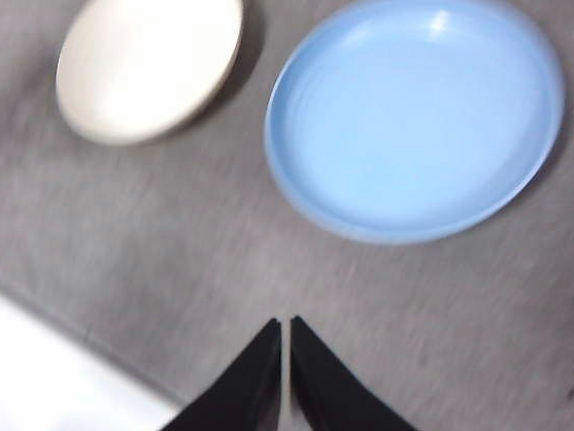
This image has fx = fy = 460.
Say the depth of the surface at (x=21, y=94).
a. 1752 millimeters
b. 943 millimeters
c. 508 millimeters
c
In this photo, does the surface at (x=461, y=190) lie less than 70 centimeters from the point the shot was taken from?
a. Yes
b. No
a
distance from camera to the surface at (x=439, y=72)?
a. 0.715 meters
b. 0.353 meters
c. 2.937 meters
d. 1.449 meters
b
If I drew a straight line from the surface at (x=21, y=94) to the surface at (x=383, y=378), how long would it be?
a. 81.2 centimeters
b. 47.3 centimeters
b
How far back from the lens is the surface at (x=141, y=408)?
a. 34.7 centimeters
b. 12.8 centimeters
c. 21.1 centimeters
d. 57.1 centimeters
a
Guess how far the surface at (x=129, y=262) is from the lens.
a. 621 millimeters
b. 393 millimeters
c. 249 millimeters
b
